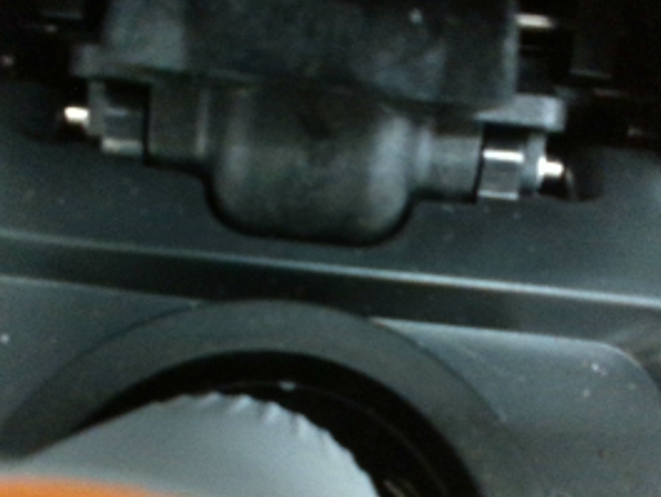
> Give the depth of the spot at [562, 178] relative to the camera. (in millimeters)
92 millimeters
> Could you check if the spot at [629, 156] is closer to the camera than 70 millimeters?
no
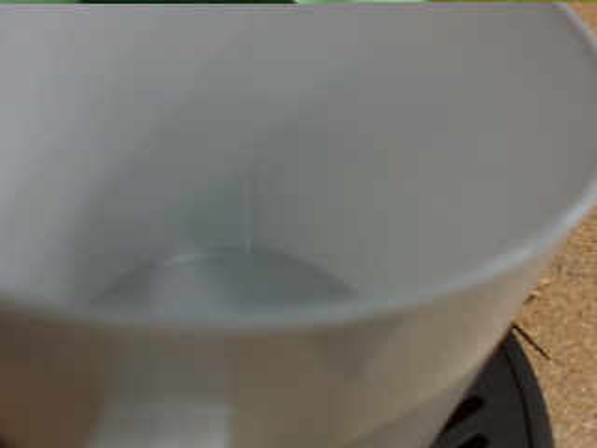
> Give the depth of the spot at [566, 342] relative to the camera. (in millimeters)
171 millimeters
> Could you check if the spot at [577, 364] is closer to the camera than 69 millimeters?
no
